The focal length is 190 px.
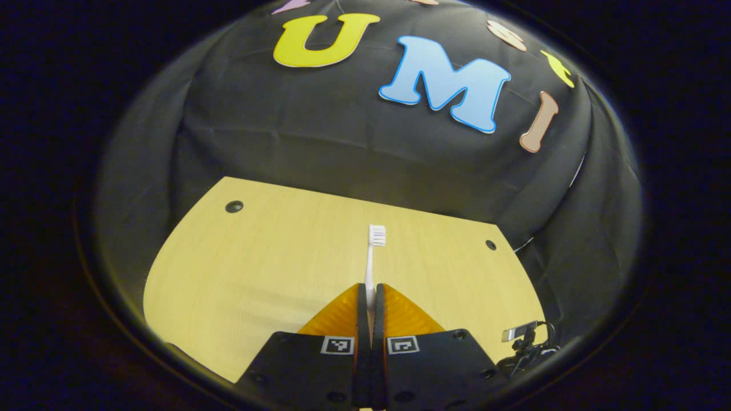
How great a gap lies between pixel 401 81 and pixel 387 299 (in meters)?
0.592

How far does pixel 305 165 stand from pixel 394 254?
1.471 feet

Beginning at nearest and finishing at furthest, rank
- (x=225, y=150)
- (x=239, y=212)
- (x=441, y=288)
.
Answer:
(x=441, y=288) → (x=239, y=212) → (x=225, y=150)

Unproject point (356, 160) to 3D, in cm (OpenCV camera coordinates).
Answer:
(-3.1, -18.6, 58.7)

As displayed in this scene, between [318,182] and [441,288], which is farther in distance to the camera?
[318,182]

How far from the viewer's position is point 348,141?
548 millimetres

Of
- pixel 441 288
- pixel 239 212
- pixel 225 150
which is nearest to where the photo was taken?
pixel 441 288

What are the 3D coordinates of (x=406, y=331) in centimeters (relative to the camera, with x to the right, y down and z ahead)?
(2.2, 7.6, 7.7)

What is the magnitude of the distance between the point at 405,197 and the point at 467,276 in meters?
0.383

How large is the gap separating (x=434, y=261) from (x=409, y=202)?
0.283 m

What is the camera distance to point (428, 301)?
365 millimetres

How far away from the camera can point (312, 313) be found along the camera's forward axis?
0.293 meters

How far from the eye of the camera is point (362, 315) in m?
0.096

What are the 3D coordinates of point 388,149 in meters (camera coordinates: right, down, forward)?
(0.075, -0.220, 0.557)

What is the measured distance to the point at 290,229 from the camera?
46.2 cm

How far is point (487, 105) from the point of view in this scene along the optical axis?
399 millimetres

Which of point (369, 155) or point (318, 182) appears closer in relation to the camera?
point (369, 155)

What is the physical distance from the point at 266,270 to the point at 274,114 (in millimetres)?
548

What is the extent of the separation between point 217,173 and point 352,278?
785 millimetres

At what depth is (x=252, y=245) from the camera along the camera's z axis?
0.384 m

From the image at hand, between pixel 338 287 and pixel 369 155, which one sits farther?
pixel 369 155

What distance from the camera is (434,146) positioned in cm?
53.4

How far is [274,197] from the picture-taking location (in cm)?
55.4
